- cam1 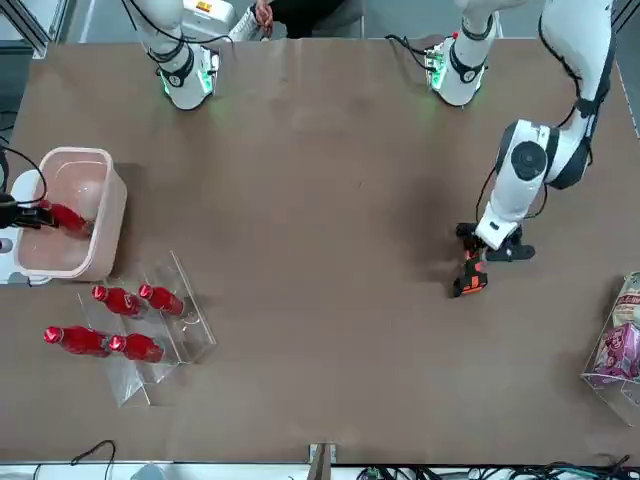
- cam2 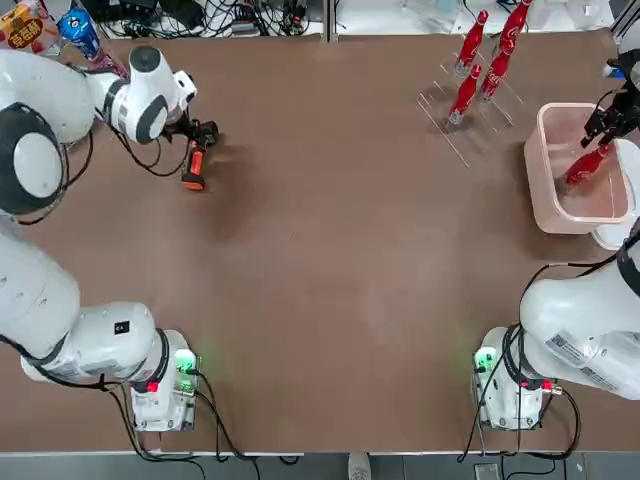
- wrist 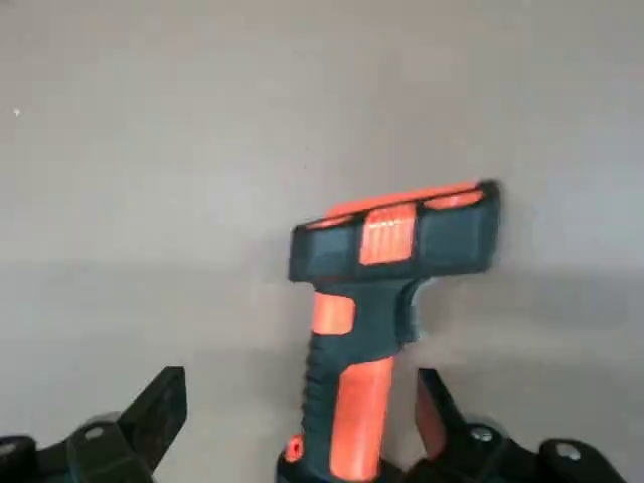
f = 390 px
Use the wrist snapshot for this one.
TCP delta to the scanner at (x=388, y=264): 35 mm right / 41 mm up / 18 mm forward
